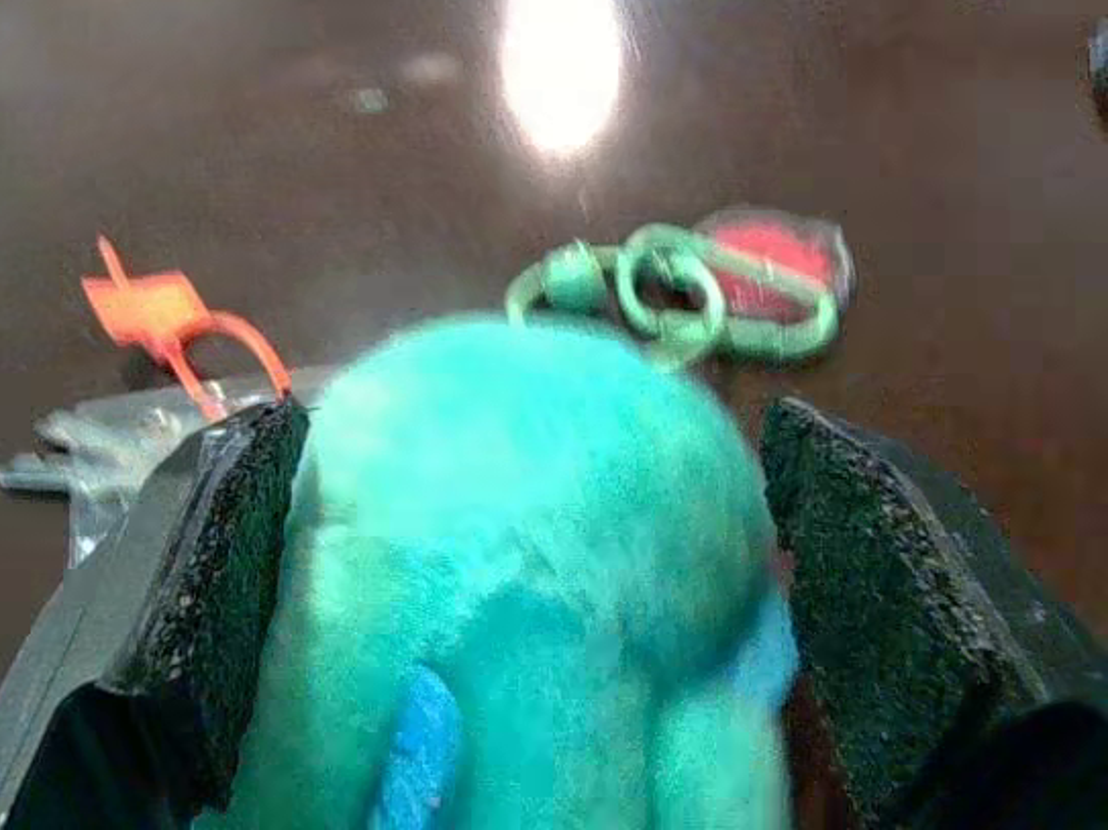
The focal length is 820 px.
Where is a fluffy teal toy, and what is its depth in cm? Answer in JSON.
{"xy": [529, 525], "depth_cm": 9.5}
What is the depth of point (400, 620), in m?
0.09
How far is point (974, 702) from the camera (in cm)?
6.7
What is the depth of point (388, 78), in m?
0.25
